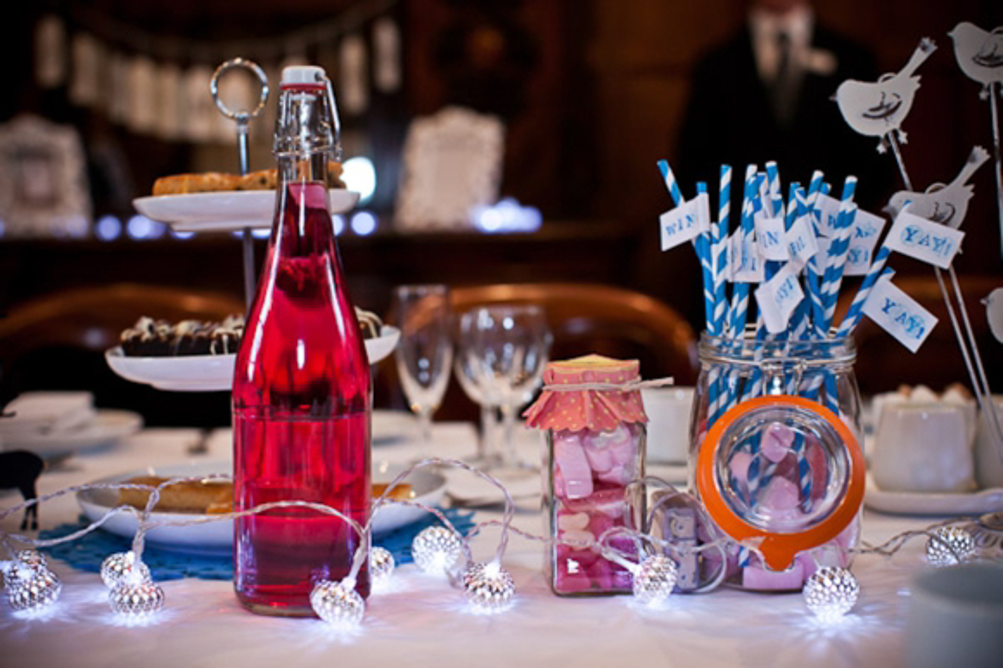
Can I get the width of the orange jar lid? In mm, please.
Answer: 97
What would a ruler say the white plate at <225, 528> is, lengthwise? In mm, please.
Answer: 241
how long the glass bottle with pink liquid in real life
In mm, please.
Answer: 323
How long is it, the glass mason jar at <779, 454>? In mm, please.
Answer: 149
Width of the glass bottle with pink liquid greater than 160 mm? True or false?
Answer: false
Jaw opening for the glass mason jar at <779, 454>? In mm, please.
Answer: 103
